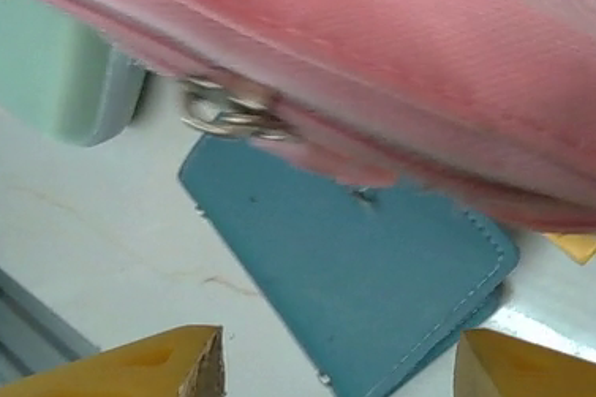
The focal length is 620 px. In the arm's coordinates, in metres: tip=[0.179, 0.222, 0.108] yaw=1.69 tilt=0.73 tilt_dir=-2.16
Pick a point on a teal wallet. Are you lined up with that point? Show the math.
Teal wallet: pixel (358, 279)
Where the gripper would land if it went straight down: (513, 259)
Offset right in the picture ≈ -0.047 m
Offset up in the picture ≈ -0.012 m
Picture right, in the arm's axes = (cos(yaw), sin(yaw)) = (cos(1.69), sin(1.69)) = (-0.119, 0.993)
Picture up, in the arm's axes = (-sin(yaw), cos(yaw)) = (-0.993, -0.119)
Move = offset right × picture right + offset up × picture up = -0.047 × (-0.119, 0.993) + (-0.012) × (-0.993, -0.119) = (0.018, -0.045) m
Goal = tip + move = (0.179, 0.222) + (0.018, -0.045) = (0.197, 0.177) m
Distance to move = √(0.018² + (-0.045)²) = 0.048 m
Lined up (within 0.02 m)? 0.048 ≥ 0.02, so no
